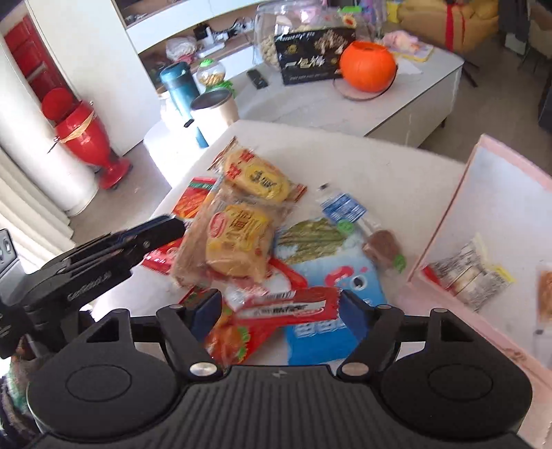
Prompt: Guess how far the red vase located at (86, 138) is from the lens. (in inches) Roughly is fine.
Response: 40 in.

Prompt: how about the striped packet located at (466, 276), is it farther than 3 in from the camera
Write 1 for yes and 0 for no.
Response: 1

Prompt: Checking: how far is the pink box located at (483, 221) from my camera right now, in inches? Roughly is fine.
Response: 9 in.

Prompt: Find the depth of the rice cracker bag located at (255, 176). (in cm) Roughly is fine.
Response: 26 cm.

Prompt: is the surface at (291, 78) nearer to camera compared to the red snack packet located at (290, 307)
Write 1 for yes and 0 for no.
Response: 0

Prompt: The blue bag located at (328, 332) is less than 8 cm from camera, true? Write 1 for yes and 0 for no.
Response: 0

